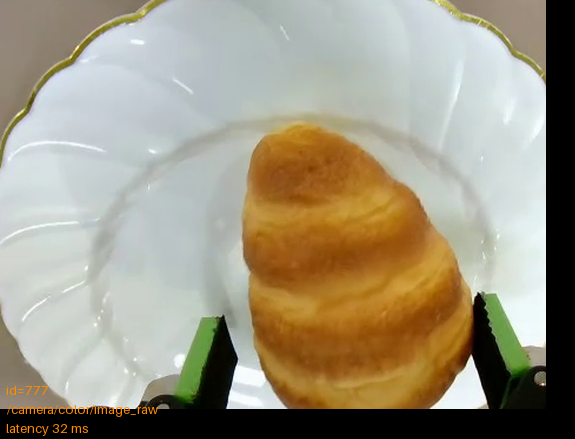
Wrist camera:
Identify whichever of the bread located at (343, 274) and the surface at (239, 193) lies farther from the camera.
the surface at (239, 193)
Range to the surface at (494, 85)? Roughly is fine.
101 mm
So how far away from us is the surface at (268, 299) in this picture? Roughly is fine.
110 mm
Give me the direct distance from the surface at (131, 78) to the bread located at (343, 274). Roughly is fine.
71 mm
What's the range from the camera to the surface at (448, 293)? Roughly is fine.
110 mm
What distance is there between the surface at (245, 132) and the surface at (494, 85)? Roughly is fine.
69 mm
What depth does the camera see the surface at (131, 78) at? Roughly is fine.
99 mm
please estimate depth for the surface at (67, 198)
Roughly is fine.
117 mm
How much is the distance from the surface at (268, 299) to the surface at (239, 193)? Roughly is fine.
31 mm
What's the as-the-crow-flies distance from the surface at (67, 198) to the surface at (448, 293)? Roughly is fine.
113 mm
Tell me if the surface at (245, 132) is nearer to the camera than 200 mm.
yes
